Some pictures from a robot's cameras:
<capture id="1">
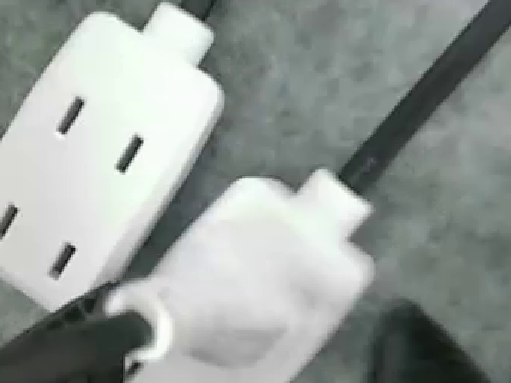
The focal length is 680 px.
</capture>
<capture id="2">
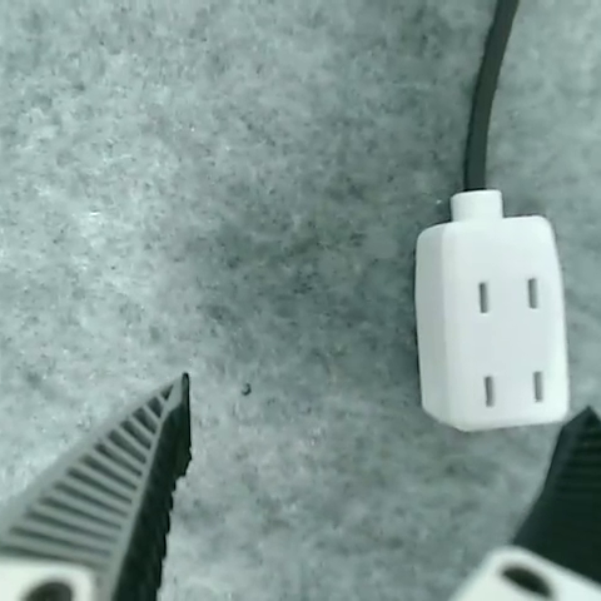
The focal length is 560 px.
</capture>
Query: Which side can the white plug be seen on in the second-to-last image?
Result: left
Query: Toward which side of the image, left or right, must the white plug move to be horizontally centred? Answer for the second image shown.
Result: left
